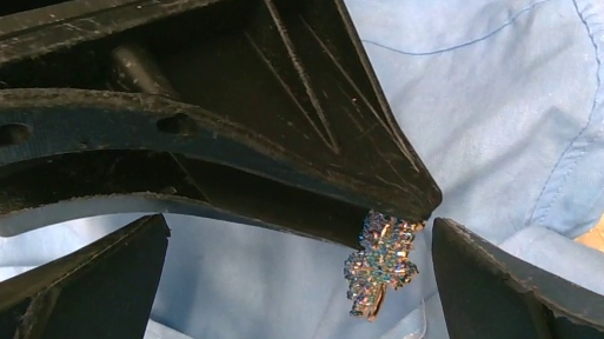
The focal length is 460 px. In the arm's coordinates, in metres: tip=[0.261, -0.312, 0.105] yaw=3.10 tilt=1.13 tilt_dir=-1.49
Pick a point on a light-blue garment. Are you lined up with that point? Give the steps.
Light-blue garment: pixel (497, 31)
Where the gripper would land if lowered vertically: (302, 229)
Gap right in the picture ≈ 0.083 m
Gap up in the picture ≈ 0.109 m
Picture right, in the arm's axes = (cos(yaw), sin(yaw)) = (cos(3.10), sin(3.10)) = (-0.999, 0.042)
Picture up, in the arm's axes = (-sin(yaw), cos(yaw)) = (-0.042, -0.999)
Move = gap right × picture right + gap up × picture up = 0.083 × (-0.999, 0.042) + 0.109 × (-0.042, -0.999) = (-0.087, -0.105) m
New position = tip + move = (0.261, -0.312) + (-0.087, -0.105) = (0.174, -0.417) m
Length of the move = √((-0.087)² + (-0.105)²) = 0.136 m
Lined up (within 0.02 m)? 0.136 ≥ 0.02, so no
